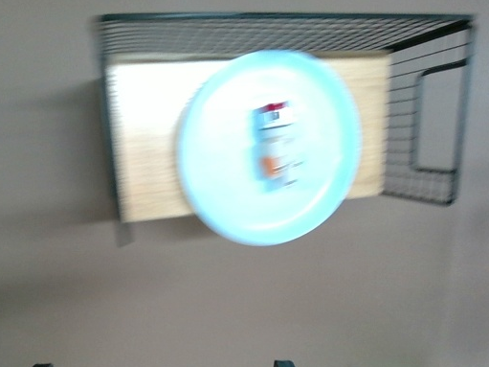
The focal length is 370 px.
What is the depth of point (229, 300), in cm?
59.0
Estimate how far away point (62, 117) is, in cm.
47.5
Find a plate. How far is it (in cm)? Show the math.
Location: (214, 179)
Opposite edges: (268, 51), (268, 244)
Size in the image = 244 - 51 = 193 px
Actual size ≈ 18.5 cm
Distance from the camera = focal length · actual size / size in the image = 370 · 18.5 / 193 = 35.5 cm
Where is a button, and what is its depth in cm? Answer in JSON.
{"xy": [277, 148], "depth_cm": 35.4}
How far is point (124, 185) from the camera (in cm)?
35.3
